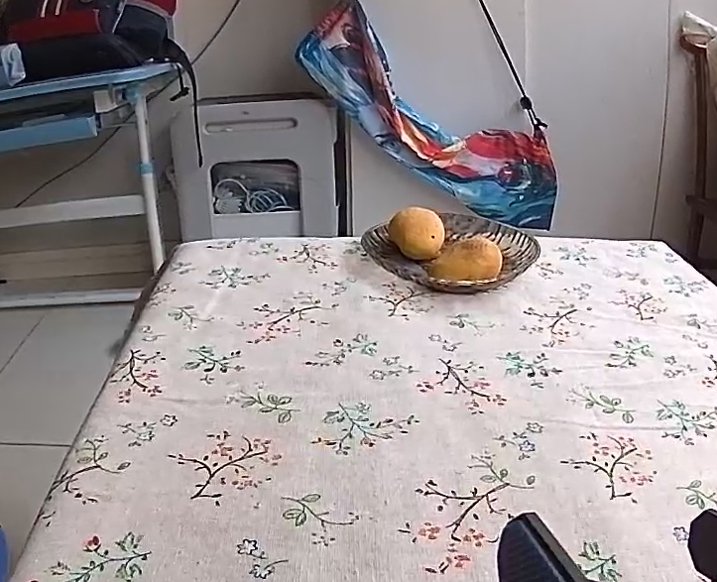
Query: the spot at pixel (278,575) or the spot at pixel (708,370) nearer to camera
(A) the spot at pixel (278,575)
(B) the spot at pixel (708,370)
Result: A
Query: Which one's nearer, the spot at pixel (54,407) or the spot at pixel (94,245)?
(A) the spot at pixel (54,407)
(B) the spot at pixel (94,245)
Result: A
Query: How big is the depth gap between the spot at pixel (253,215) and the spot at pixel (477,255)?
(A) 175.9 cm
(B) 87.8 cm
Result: B
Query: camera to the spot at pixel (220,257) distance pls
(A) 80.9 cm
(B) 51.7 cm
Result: B
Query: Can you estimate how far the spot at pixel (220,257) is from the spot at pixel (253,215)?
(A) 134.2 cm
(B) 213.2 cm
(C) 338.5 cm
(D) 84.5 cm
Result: D
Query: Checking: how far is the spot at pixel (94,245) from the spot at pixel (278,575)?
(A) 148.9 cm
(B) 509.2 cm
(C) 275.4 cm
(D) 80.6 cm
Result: A
